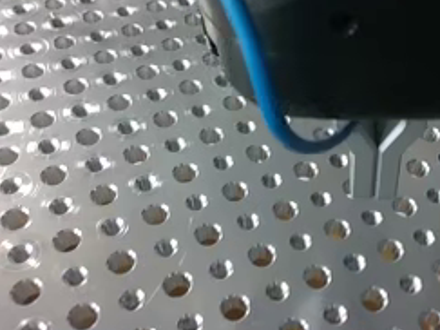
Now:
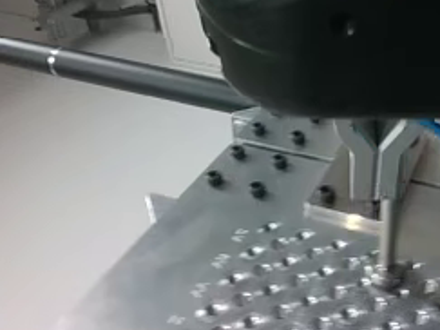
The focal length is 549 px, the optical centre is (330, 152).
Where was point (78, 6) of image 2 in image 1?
out of view
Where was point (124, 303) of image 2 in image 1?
out of view
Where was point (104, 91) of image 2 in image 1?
out of view
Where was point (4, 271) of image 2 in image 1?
out of view
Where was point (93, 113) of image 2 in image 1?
out of view
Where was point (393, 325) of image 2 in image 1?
out of view
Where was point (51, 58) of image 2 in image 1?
out of view
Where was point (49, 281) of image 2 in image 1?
out of view
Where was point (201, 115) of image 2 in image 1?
out of view
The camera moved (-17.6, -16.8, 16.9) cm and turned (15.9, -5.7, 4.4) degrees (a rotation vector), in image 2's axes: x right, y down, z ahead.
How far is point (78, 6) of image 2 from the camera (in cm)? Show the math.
In image 1: out of view, so can't triangulate
Estimated depth: about 204.1 cm
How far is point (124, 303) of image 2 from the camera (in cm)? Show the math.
In image 1: out of view, so can't triangulate
Estimated depth: about 26.3 cm
